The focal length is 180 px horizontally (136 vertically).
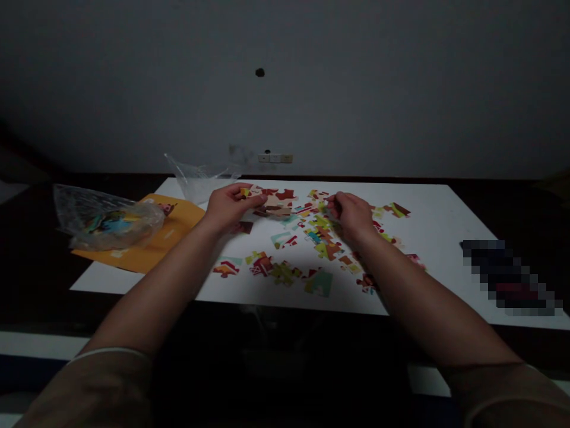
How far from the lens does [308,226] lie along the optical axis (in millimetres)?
458

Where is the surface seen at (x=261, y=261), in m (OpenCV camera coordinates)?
(-0.052, 0.132, 0.391)

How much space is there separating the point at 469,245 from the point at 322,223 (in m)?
0.308

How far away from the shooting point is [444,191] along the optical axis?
0.560 metres

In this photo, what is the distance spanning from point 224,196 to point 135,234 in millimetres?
204

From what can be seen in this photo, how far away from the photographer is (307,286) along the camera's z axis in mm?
358

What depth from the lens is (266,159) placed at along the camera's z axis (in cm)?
133.2

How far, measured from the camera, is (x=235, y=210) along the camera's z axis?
32.0 cm

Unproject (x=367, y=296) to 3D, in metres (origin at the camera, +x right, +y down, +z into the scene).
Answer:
(0.150, 0.197, 0.350)

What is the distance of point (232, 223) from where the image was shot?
321 millimetres

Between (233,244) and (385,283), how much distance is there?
0.312 m

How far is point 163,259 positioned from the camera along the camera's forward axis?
289mm

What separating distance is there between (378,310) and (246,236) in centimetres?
31.0

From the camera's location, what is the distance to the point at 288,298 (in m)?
0.342

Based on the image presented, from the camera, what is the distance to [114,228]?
332mm

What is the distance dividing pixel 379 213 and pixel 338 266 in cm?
22.5

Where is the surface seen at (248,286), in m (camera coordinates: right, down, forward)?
(-0.073, 0.185, 0.356)

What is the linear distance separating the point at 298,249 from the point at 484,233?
1.424ft
